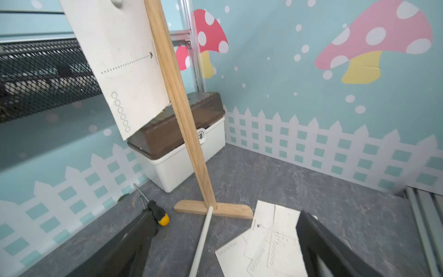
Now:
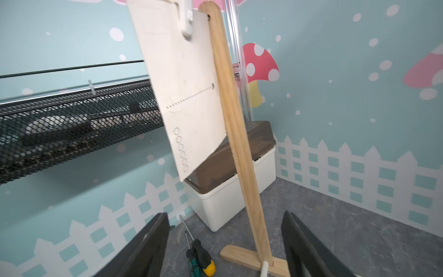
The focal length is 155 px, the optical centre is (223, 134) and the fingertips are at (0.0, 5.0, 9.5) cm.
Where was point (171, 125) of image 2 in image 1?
[108, 89]
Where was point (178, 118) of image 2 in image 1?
[115, 83]
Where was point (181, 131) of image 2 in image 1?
[119, 96]
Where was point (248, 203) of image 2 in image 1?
[194, 161]
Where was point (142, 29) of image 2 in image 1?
out of view
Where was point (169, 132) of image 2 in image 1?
[107, 96]
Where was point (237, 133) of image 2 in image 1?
[179, 100]
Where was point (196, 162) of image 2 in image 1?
[139, 124]
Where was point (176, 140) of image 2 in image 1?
[114, 103]
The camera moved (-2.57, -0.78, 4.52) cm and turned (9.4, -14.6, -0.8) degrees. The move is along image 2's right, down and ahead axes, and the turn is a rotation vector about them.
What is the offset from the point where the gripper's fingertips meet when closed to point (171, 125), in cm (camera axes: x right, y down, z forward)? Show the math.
Match in image 1: (108, 89)
Lens distortion: small
Corrected for the turn = (108, 89) rotated by (-9.4, 14.6, 0.8) degrees = (163, 119)
Disparity in x = 163 - 171 = -8 px, too small to triangulate
Estimated depth ≈ 13.4 cm
Right of the camera = (x - centre x) · depth / focal length = (171 - 223) · 13.4 / 155 = -4.5 cm
Down from the camera = (y - centre y) · depth / focal length = (125 - 134) · 13.4 / 155 = -0.8 cm
From the fingertips = (right, down, depth) - fingertips = (-4.5, -0.8, 13.4) - (0.0, 5.0, 9.5) = (-4.5, -5.8, 3.9) cm
Is that point where the fingertips would close? no
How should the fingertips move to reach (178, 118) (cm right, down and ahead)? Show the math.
Match in image 1: (115, 83)
Lens distortion: small
Corrected for the turn = (115, 83) rotated by (-9.4, 14.6, 0.8) degrees = (169, 114)
Disparity in x = 169 - 178 = -9 px, too small to triangulate
Estimated depth ≈ 14.0 cm
Right of the camera = (x - centre x) · depth / focal length = (178 - 223) · 14.0 / 155 = -4.1 cm
Down from the camera = (y - centre y) · depth / focal length = (118 - 134) · 14.0 / 155 = -1.4 cm
From the fingertips = (right, down, depth) - fingertips = (-4.1, -1.4, 14.0) - (0.0, 5.0, 9.5) = (-4.1, -6.4, 4.5) cm
Is that point where the fingertips would close? no
